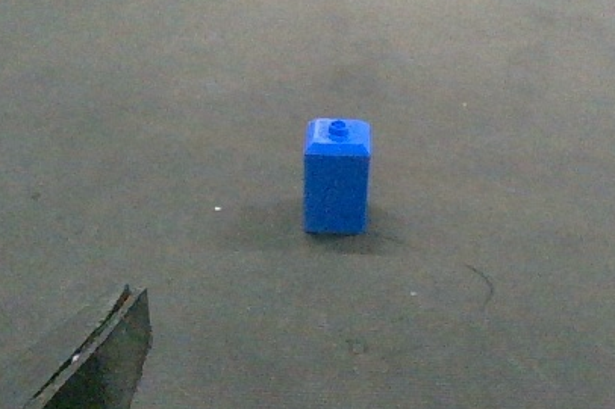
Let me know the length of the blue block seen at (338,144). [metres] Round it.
From one end to the other, the blue block seen at (338,144) is roughly 0.08m.
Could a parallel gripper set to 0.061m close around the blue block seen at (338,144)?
yes
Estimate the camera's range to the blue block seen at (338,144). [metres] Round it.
The distance from the camera to the blue block seen at (338,144) is 0.42m.
